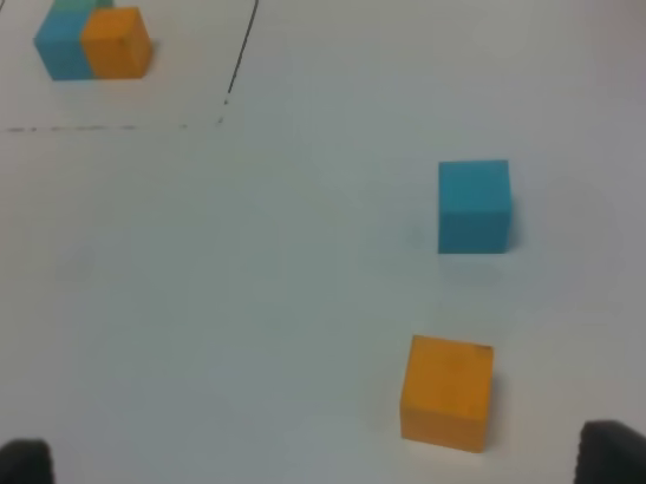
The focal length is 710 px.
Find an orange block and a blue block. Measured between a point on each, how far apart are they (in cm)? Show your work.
Orange block: at (449, 372), depth ≈ 35.1 cm
Blue block: at (475, 188), depth ≈ 41.7 cm
Difference in the image plane ≈ 10.4 cm
Depth difference = 41.7 − 35.1 = 6.6 cm
Straight-line distance = √(difference in the image plane² + depth difference²) = √(10.4² + 6.6²) = 12.3 cm
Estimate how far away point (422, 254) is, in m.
0.45
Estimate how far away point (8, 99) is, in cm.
61.6
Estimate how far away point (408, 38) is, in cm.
58.5
